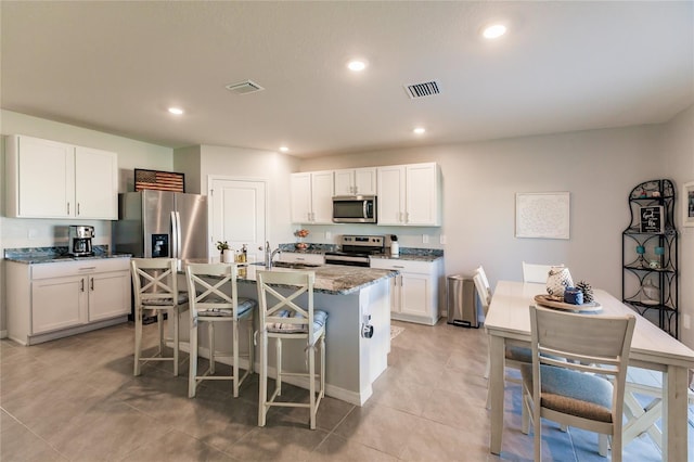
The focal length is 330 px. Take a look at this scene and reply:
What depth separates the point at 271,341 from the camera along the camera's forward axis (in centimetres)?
285

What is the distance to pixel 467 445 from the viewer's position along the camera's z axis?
2.03m

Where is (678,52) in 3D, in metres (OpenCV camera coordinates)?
(2.28, -1.23, 2.24)

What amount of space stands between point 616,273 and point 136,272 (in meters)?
5.27

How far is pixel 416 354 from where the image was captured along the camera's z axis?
3.42m

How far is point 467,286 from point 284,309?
274 centimetres

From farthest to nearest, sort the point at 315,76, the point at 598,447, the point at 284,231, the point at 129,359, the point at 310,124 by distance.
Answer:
the point at 284,231 > the point at 310,124 > the point at 129,359 > the point at 315,76 > the point at 598,447

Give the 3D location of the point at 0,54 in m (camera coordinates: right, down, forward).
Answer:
(-2.49, -1.27, 2.35)

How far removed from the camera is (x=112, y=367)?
3055 mm

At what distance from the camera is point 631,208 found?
3891mm

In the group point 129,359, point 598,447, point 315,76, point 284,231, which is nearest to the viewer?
point 598,447

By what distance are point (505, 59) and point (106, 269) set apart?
15.9ft

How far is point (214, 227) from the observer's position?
513 cm

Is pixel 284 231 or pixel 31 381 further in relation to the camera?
pixel 284 231

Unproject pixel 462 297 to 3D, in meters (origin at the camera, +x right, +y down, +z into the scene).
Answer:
(1.55, 0.90, 4.38)

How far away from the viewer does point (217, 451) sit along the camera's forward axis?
6.37ft

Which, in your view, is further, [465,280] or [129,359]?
[465,280]

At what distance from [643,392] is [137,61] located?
13.1 ft

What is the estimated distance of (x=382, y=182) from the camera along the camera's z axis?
4973 millimetres

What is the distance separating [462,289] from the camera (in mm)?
4371

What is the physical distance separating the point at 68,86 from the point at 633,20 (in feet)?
14.0

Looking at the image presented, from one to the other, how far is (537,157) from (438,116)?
1.69 m

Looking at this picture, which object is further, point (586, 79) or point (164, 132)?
point (164, 132)
